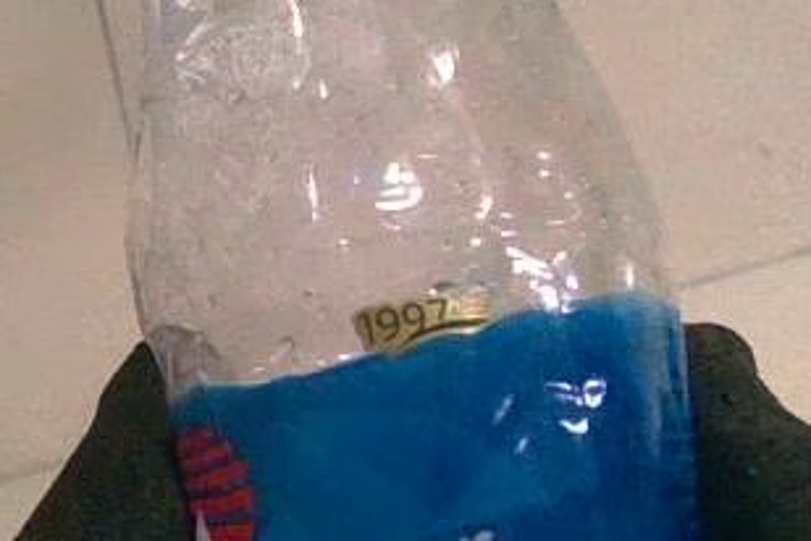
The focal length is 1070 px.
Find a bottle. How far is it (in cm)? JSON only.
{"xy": [413, 329], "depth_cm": 7.3}
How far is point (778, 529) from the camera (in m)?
0.072
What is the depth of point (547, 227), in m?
0.078
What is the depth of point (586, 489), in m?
0.070
